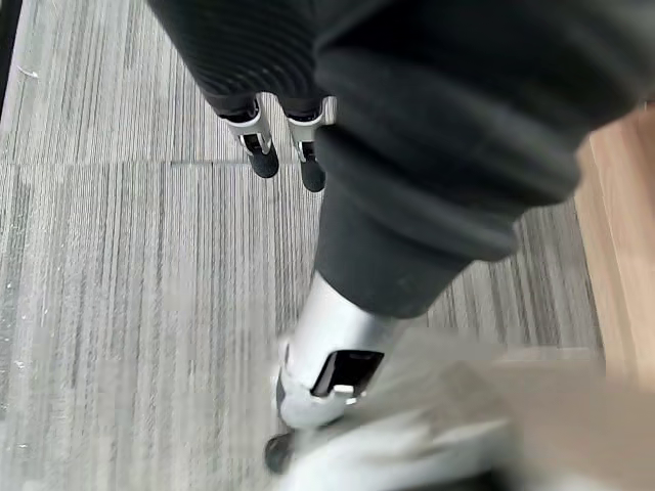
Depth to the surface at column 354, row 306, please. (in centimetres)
7.2 cm from the camera.

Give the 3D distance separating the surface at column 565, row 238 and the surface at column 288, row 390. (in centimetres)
It comes to 74.3 cm.

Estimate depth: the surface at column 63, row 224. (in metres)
The camera is 0.602 m from the surface at column 63, row 224.

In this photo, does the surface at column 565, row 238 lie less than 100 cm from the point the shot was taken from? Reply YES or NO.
YES.

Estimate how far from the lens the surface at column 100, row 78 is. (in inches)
It's about 25.9 in away.

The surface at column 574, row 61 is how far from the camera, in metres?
0.043 m, roughly.

